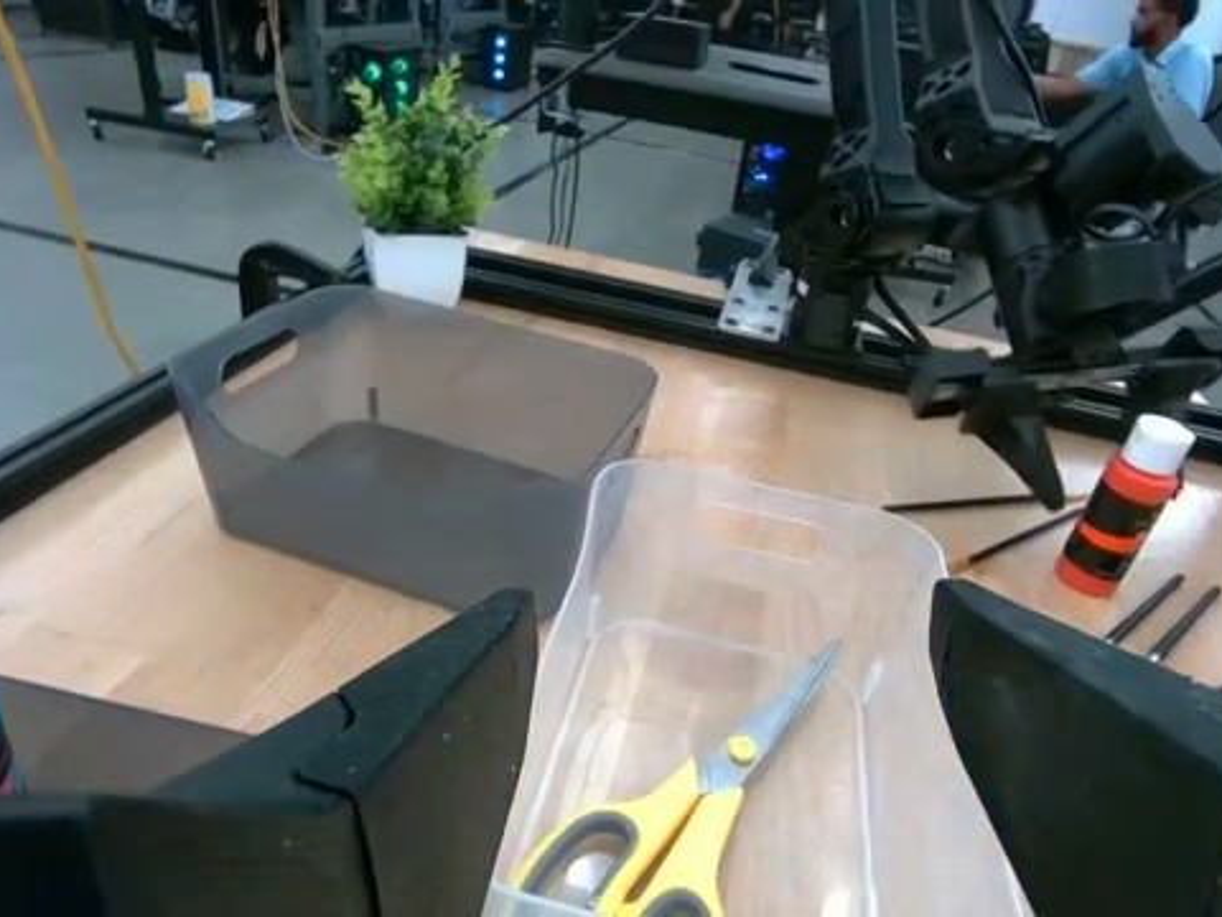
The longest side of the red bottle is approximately 103 mm.
